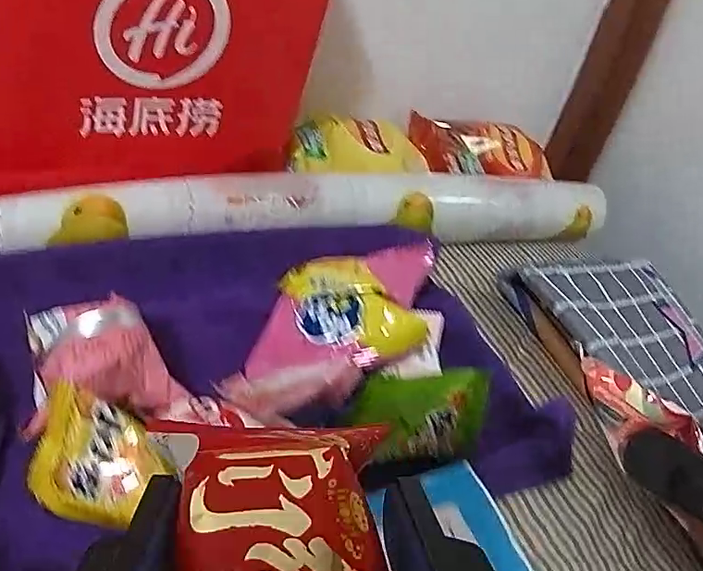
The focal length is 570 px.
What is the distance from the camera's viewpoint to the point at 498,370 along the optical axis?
356 millimetres

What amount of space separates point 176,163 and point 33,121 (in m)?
0.11

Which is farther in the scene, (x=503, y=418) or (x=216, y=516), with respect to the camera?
(x=503, y=418)

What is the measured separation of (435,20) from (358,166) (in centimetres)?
20.9

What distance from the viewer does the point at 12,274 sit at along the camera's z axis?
0.956 ft

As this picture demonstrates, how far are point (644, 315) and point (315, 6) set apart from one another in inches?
15.73

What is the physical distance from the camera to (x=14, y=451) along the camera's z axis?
23.3 cm

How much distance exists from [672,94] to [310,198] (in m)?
0.54

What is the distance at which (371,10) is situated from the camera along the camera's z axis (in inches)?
20.43

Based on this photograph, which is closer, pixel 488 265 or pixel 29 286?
pixel 29 286

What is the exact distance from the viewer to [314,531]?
0.10 m

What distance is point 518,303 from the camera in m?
0.47

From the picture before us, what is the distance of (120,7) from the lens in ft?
0.96

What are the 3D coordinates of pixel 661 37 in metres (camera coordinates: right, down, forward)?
(0.417, -0.336, 0.624)

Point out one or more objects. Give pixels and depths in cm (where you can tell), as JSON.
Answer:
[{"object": "blue box", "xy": [488, 538]}, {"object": "red snack packet", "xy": [276, 542], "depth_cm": 9.6}, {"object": "loose snack packets", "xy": [109, 353], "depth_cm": 24.7}]

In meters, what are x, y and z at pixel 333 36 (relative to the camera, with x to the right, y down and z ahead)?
(-0.012, -0.244, 0.520)

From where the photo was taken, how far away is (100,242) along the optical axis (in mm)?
323

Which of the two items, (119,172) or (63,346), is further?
(119,172)
